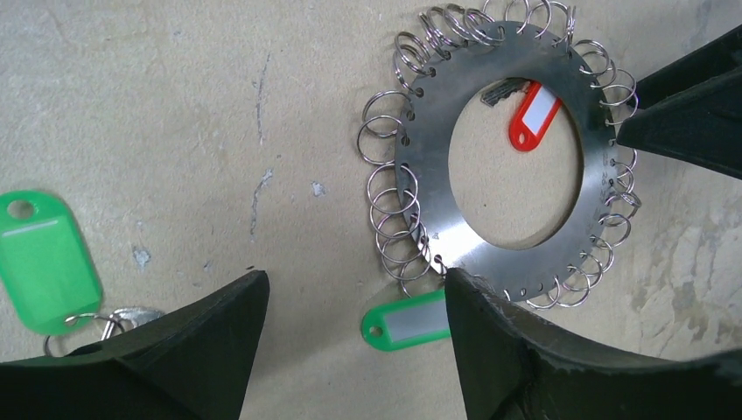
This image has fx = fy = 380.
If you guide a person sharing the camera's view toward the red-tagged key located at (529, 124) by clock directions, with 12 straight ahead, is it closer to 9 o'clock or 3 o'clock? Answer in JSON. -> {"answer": "3 o'clock"}
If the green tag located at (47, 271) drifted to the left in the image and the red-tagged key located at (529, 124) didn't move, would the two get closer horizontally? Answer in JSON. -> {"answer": "no"}
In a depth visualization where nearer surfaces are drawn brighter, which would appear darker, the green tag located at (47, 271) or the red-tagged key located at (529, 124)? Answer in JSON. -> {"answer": "the red-tagged key"}
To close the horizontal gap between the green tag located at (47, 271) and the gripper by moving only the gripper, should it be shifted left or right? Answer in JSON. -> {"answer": "left"}
